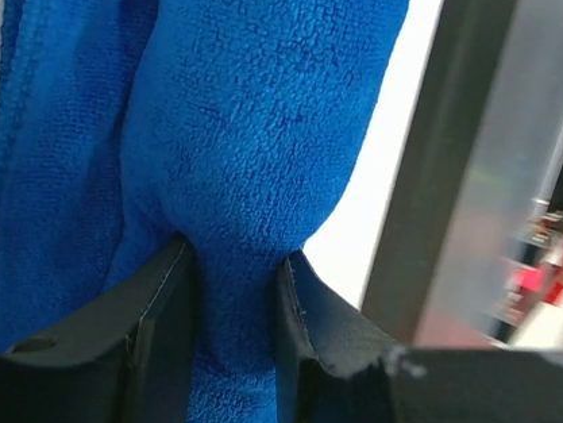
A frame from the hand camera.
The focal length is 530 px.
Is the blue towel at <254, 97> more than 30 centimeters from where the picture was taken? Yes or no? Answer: no
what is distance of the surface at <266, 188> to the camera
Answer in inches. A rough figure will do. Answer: about 5 inches
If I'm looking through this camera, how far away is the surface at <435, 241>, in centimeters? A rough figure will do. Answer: about 41 centimeters
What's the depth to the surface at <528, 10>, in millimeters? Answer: about 415 millimeters
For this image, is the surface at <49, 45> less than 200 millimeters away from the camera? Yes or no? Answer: yes
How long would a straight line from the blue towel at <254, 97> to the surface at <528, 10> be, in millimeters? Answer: about 387 millimeters
